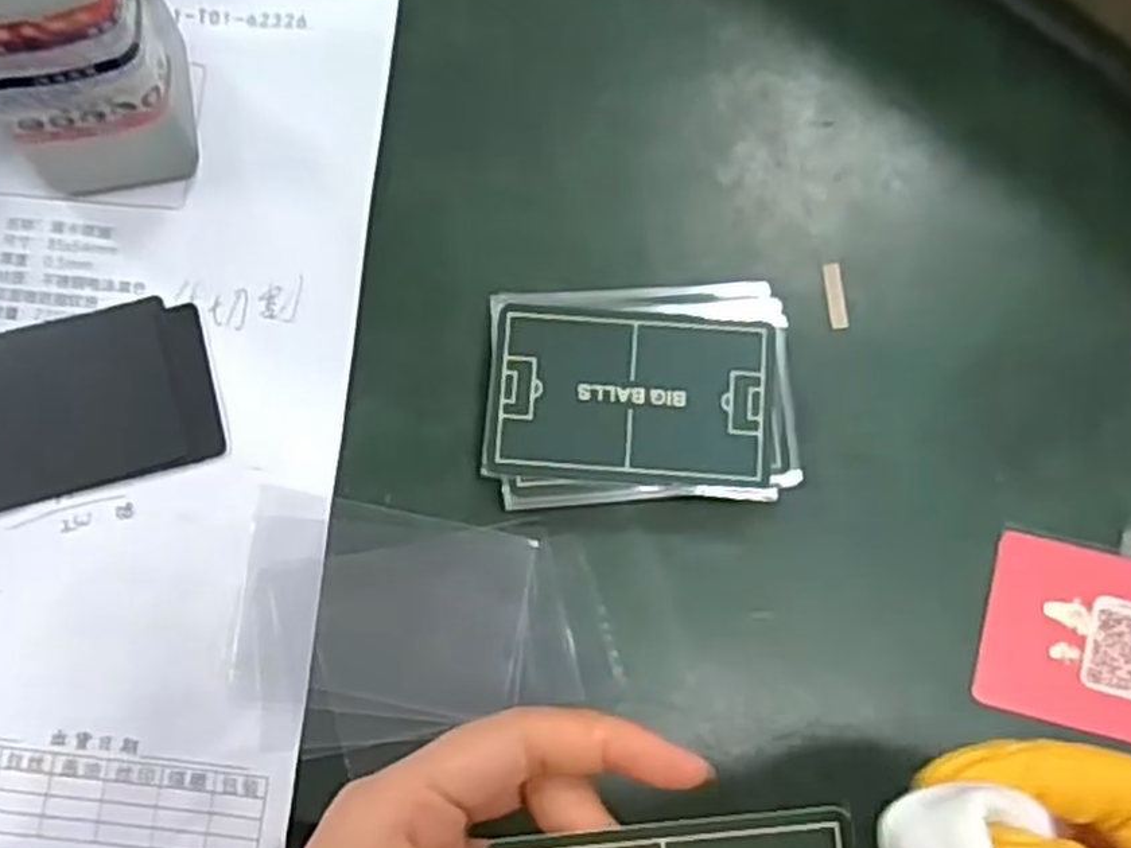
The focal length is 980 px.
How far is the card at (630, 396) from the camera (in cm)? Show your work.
Edges: (488, 388), (773, 410)
Real size ≈ 8.7 cm
Size in the image = √((773 - 488)² + (410 - 388)²) = 286 px
Distance from the camera = focal length · real size / size in the image = 980 · 8.7 / 286 = 29.8 cm
